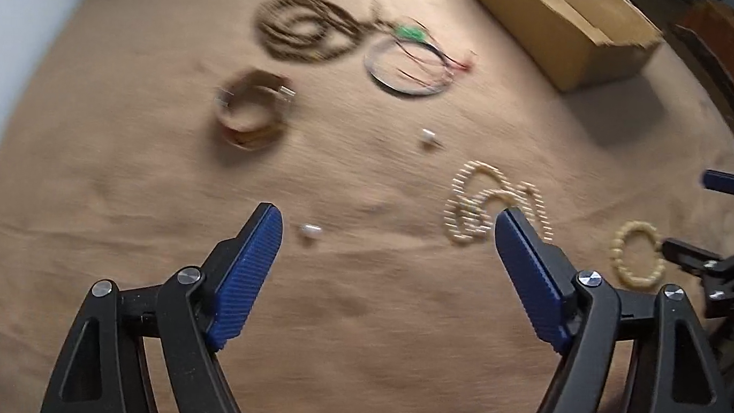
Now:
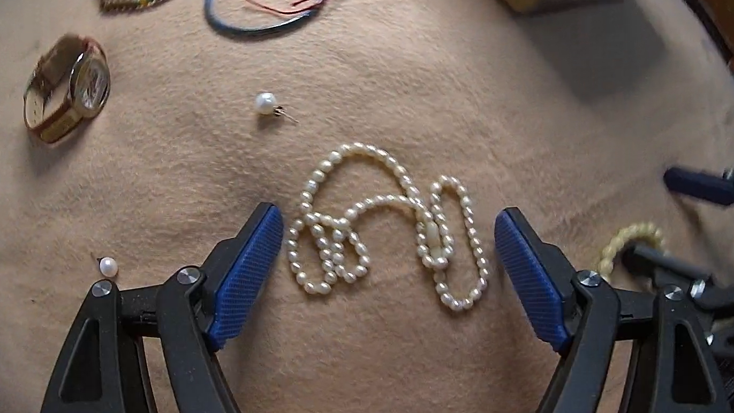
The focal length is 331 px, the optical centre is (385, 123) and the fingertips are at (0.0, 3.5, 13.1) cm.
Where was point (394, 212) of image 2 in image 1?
[499, 199]
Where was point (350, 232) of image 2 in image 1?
[478, 209]
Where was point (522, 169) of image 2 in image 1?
[565, 182]
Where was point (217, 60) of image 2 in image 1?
[387, 108]
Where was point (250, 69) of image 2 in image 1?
[411, 115]
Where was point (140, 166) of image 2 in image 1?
[338, 168]
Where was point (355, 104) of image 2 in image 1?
[475, 141]
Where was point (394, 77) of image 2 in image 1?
[495, 128]
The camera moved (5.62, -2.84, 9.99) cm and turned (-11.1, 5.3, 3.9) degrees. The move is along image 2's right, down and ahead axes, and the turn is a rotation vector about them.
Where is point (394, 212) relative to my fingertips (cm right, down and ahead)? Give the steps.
Match in image 1: (499, 199)
Lens distortion: small
Without the rotation = (499, 199) rotated by (11.1, -5.3, -3.9) degrees = (466, 126)
Shift in y = 126 - 212 = -86 px
Pixels from centre = 126 - 123 = 3 px
Depth = (focal length * move down - pixels from centre * move ahead) / shift = (331 * (-2.84) - 3 * 9.99) / (-86) = (-940.04 - 29.97) / (-86) = -970.01 / (-86) = 11.3 cm
Right of the camera = (x - centre x) * depth / focal length = (394 - 385) * 11.3 / 331 = 0.3 cm
Down from the camera = (y - centre y) * depth / focal length = (212 - 123) * 11.3 / 331 = 3.0 cm
From the fingertips = (right, down, depth) - fingertips = (0.3, 3.0, 11.3) - (0.0, 3.5, 13.1) = (0.3, -0.5, -1.8) cm
Between the fingers? yes
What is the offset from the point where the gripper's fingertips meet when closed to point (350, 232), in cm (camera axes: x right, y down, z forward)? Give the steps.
Match in image 1: (478, 209)
Lens distortion: too large to triangulate
Depth: about 11.5 cm
Right of the camera: about -1.3 cm
Down from the camera: about 4.0 cm
From the fingertips = (right, down, depth) - fingertips = (-1.3, 4.0, 11.5) - (0.0, 3.5, 13.1) = (-1.3, 0.5, -1.6) cm
Between the fingers? yes
